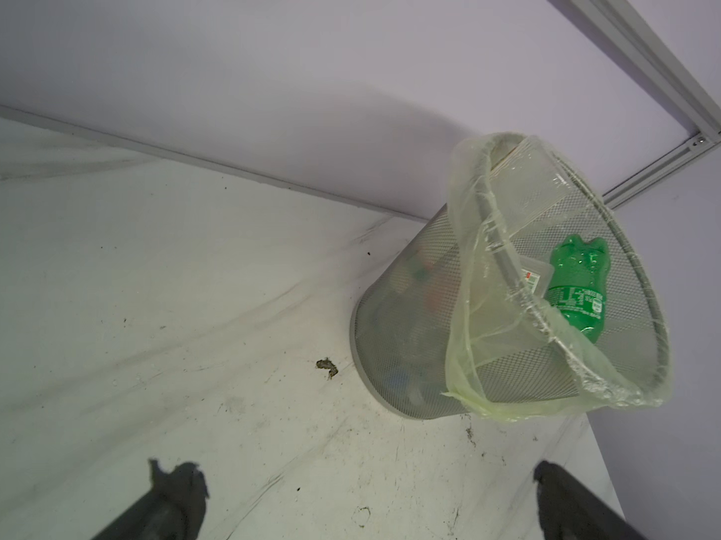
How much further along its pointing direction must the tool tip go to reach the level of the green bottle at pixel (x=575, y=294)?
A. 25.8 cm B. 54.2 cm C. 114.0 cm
A.
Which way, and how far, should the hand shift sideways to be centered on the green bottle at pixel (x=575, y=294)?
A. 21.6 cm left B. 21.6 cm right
B.
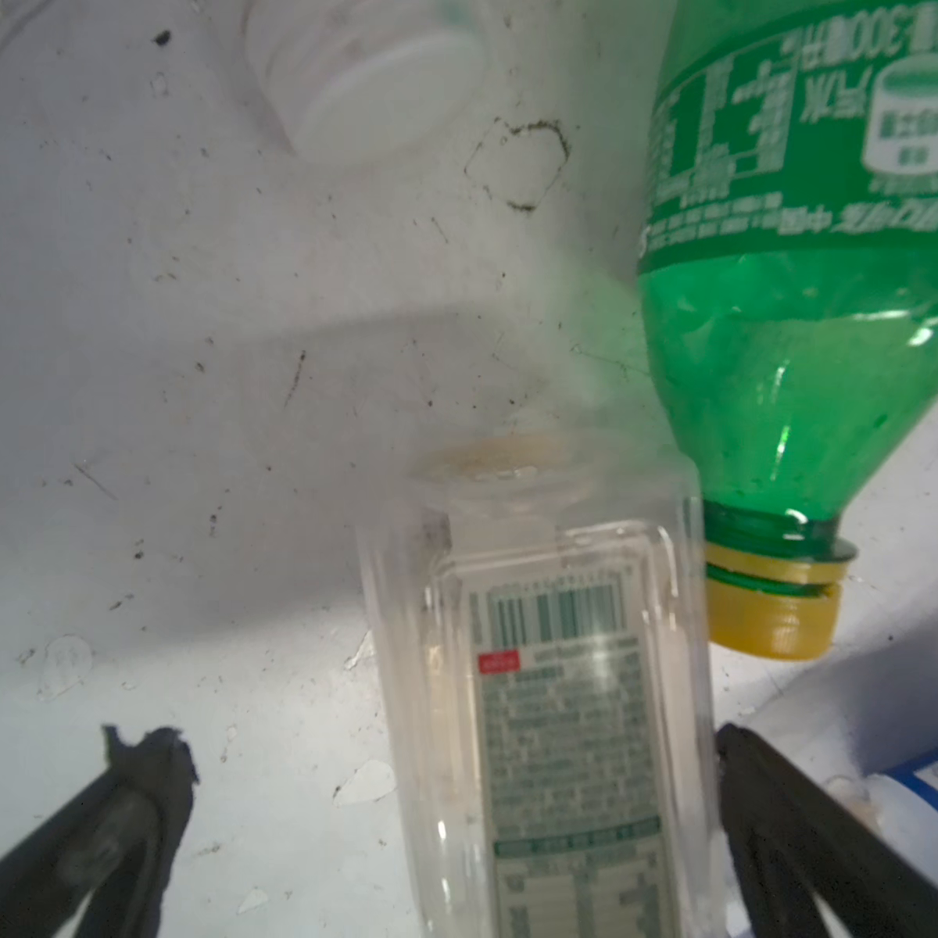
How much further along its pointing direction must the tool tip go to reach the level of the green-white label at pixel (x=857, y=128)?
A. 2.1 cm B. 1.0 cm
A.
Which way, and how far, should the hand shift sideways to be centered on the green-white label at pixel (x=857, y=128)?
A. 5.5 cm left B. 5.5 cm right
B.
